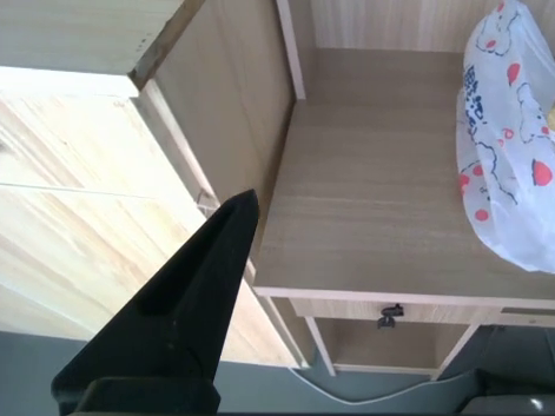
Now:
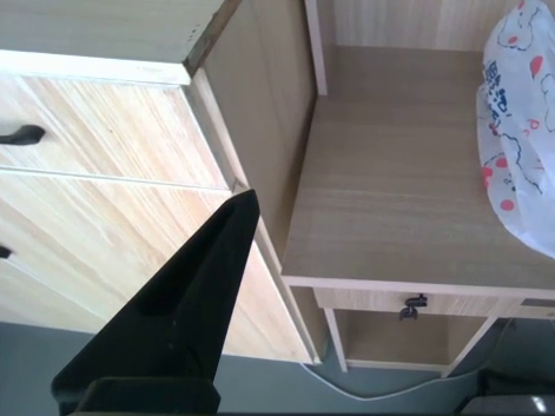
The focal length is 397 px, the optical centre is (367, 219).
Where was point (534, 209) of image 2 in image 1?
[508, 220]
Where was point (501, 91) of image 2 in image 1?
[477, 98]
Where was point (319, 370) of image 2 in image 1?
[307, 374]
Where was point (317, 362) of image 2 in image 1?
[305, 366]
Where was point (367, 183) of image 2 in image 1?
[343, 190]
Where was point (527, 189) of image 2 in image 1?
[501, 199]
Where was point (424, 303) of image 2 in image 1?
[401, 312]
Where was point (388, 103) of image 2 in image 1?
[367, 107]
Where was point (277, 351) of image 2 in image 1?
[262, 357]
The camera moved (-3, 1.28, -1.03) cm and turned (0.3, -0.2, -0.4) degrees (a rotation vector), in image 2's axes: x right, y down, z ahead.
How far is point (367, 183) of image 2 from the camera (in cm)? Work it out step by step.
Match in image 1: (343, 190)
Lens distortion: small
With the camera's turn undone = (343, 190) rotated by (-0.3, 0.2, 0.4) degrees = (345, 192)
Shift in x = 345 - 367 = -22 px
Pixels from centre = 345 - 367 = -22 px
Depth = (focal length * move right - pixels from centre * move ahead) / shift = (397 * (-3) - (-22) * (-1.03)) / (-22) = (-1191 - 22.66) / (-22) = -1213.66 / (-22) = 55.2 cm
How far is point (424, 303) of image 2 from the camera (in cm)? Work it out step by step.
Match in image 1: (401, 312)
Lens distortion: small
With the camera's turn undone = (401, 312) rotated by (-0.3, 0.2, 0.4) degrees = (402, 314)
Shift in x = 402 - 424 = -22 px
Pixels from centre = 402 - 367 = 35 px
Depth = (focal length * move right - pixels from centre * move ahead) / shift = (397 * (-3) - 35 * (-1.03)) / (-22) = (-1191 - (-36.05)) / (-22) = -1154.95 / (-22) = 52.5 cm
